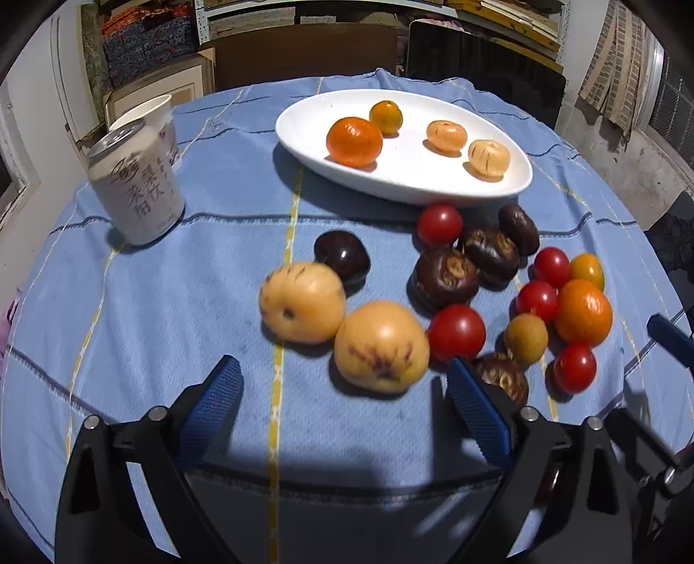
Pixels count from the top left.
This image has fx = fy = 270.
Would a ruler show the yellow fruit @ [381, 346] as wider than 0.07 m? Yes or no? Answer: no
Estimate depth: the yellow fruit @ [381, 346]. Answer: roughly 96 mm
